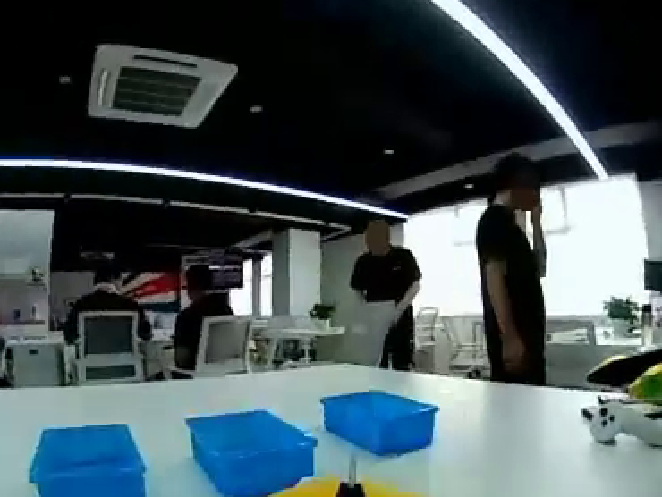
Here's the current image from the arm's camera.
Given point column 441, row 460 and point column 163, row 88, return the one closer to the camera.
point column 441, row 460

Is the separation between point column 247, row 215 and the camera under 4.1 m? Return a boolean.
false

The white controller at column 625, row 421 vs point column 319, row 290, which is nearer the lens?
white controller at column 625, row 421

Now determine: point column 288, row 476 or point column 170, row 158, which is farther from the camera?
point column 170, row 158

Looking at this photo, what's the depth of point column 238, row 279 (meters)?
3.33

Find the distance between the white controller at column 625, row 421 and point column 441, row 460. I need it in meters.
0.29

